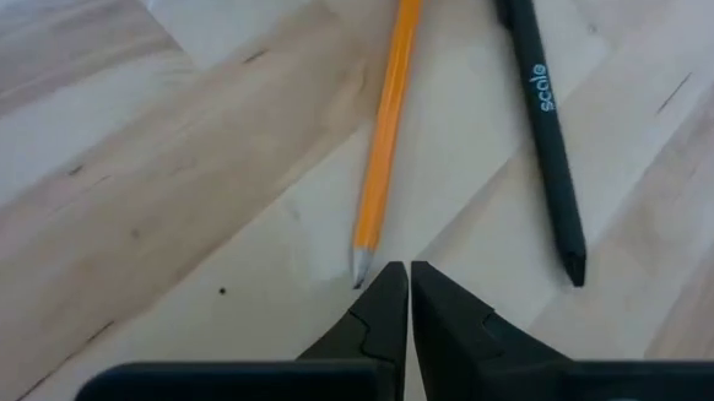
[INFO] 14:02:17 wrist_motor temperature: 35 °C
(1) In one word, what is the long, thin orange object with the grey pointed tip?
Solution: Pencil
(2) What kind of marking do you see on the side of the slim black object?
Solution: It has small, light-coloured lettering printed on it.
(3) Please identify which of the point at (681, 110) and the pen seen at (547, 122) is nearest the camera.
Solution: pen seen at (547, 122)
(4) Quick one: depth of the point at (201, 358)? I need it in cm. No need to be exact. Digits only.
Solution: 11
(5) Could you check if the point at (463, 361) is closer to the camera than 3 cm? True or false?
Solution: false
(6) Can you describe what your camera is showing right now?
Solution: An orange pencil and a black pen lie on a pale wooden surface, with the dark fingers of a gripper at the bottom edge.
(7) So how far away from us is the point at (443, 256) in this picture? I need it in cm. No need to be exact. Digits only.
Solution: 14
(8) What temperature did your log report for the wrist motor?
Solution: 35 °C
